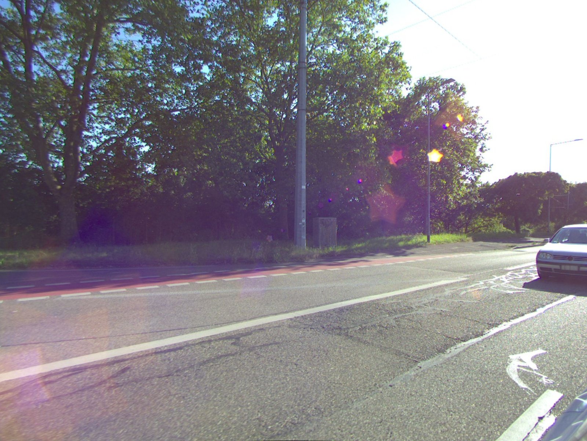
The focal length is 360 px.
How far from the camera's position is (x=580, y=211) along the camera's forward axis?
46398 millimetres

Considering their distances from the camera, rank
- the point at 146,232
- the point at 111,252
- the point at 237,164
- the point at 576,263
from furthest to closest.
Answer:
the point at 146,232 → the point at 237,164 → the point at 111,252 → the point at 576,263

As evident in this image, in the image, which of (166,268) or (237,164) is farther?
(237,164)

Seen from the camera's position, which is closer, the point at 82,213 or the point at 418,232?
the point at 82,213

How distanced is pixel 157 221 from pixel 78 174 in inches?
170

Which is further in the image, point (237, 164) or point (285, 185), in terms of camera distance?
point (285, 185)

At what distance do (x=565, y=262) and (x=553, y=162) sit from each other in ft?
106

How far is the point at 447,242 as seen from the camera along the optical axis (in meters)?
20.8

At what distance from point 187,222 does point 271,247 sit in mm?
9418

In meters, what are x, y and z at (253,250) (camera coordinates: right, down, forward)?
(-1.53, 1.10, 13.83)

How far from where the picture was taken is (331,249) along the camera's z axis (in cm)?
1601

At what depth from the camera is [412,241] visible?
19.4m

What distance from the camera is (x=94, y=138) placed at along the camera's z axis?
20650 mm

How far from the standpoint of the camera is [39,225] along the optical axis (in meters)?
16.2

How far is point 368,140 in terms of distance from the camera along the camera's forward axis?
16545 mm

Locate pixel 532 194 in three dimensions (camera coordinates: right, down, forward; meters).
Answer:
(21.48, -2.24, 32.68)

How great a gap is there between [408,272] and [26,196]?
18082 mm

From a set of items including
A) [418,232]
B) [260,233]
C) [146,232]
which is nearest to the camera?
[146,232]

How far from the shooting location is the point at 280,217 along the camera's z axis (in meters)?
21.8

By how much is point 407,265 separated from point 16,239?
1591 centimetres

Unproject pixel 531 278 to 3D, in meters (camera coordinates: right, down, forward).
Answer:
(6.05, 1.41, 9.24)

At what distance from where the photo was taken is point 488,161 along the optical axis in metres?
24.2

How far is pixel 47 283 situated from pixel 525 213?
118 feet
